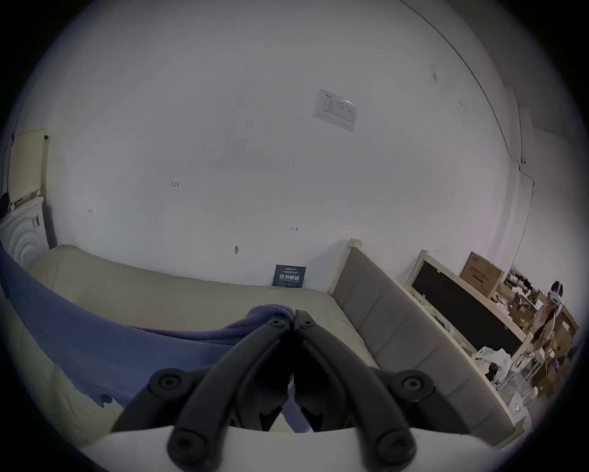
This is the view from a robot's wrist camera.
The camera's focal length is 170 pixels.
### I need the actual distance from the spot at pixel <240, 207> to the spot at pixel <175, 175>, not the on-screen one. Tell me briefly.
The distance is about 13.8 inches.

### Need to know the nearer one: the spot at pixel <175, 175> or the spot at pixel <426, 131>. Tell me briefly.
The spot at pixel <175, 175> is closer to the camera.

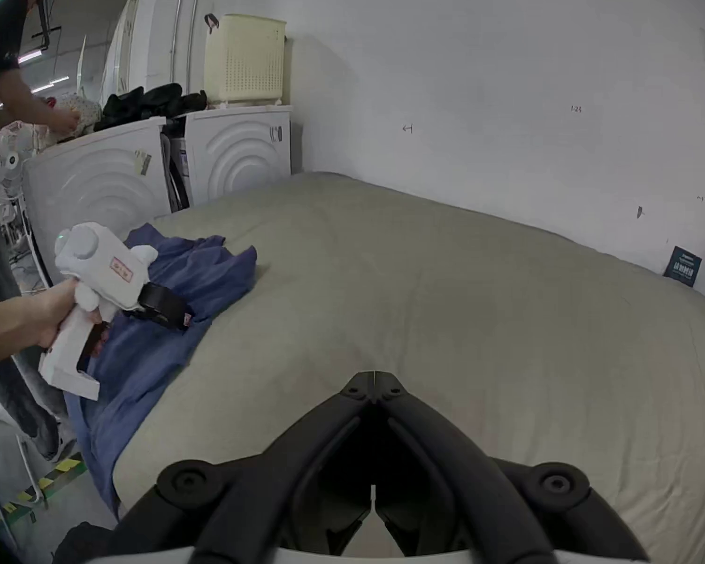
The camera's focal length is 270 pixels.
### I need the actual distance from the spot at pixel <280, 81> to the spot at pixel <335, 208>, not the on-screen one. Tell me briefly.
The distance is about 37.0 inches.

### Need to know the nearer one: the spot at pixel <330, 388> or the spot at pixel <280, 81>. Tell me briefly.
The spot at pixel <330, 388> is closer to the camera.

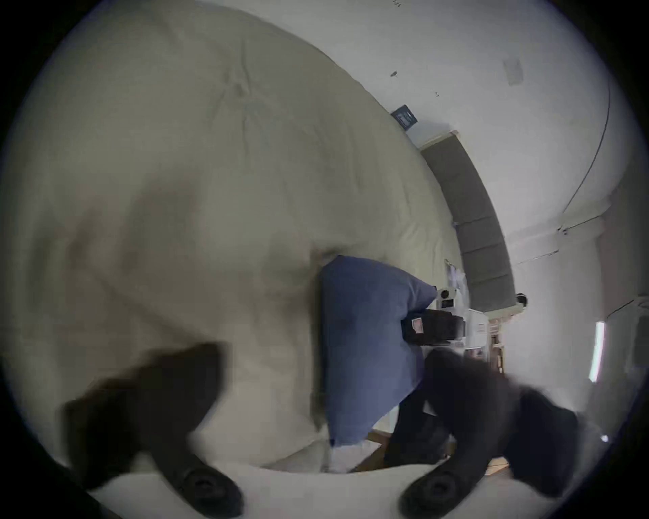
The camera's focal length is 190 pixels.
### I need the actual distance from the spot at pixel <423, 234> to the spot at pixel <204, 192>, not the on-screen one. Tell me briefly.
The distance is about 19.6 inches.

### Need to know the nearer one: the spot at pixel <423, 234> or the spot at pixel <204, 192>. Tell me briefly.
The spot at pixel <204, 192> is closer to the camera.

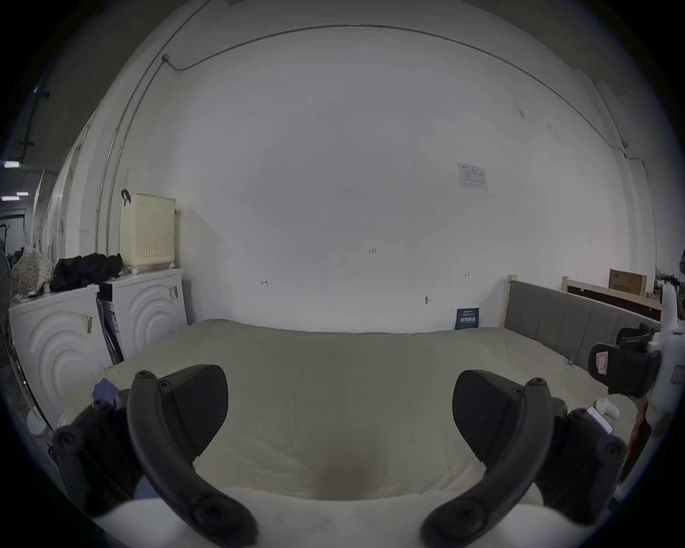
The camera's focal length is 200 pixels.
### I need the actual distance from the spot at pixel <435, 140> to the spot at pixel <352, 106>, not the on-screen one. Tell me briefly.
The distance is about 22.8 inches.

